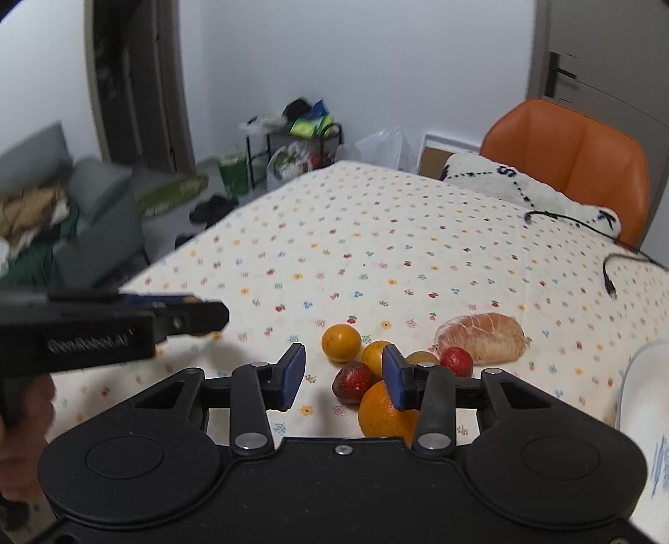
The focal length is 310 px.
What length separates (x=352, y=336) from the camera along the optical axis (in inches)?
7.86

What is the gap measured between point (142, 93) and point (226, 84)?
0.992 meters

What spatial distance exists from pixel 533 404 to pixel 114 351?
5.59 inches

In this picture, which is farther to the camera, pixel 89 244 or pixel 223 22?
pixel 223 22

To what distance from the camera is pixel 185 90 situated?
1.971 metres

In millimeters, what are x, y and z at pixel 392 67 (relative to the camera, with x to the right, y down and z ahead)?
(261, -1127, 1393)

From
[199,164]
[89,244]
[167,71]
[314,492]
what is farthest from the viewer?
[199,164]

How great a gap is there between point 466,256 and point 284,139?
1.784 meters

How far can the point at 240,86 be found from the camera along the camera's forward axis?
6.264 feet

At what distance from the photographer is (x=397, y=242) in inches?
12.61

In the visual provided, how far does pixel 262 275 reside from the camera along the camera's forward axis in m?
0.276

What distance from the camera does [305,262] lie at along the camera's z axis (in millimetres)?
292

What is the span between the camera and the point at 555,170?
648mm

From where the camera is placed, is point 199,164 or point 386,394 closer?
point 386,394

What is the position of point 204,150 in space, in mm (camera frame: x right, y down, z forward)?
(-1229, -1123, 2406)

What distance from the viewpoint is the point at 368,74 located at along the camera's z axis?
148.3 centimetres

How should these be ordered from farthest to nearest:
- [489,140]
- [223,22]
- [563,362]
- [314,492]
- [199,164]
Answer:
1. [199,164]
2. [223,22]
3. [489,140]
4. [563,362]
5. [314,492]

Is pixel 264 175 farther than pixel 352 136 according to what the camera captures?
Yes

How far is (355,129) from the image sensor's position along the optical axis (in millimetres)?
1726

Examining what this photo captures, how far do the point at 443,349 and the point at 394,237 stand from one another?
6.09 inches

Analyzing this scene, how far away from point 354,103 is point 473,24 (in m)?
0.840

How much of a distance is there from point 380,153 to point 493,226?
1.285 m

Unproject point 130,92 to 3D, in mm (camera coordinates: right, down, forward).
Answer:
(-2099, -1825, 2133)
